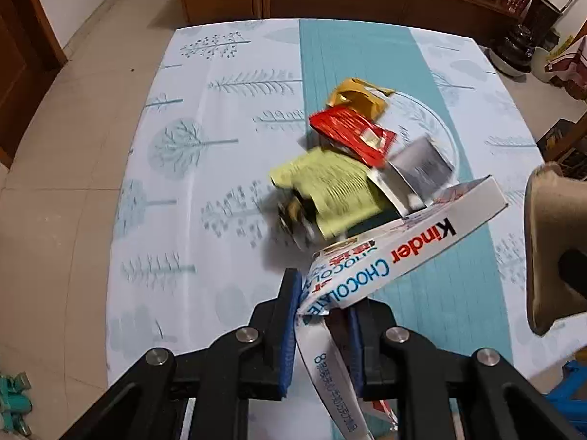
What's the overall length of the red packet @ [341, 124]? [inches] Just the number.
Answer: 3.7
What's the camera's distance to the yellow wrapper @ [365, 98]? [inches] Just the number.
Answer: 15.0
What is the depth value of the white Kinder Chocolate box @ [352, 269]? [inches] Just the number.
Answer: 3.8
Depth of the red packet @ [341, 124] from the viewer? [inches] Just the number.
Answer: 13.6
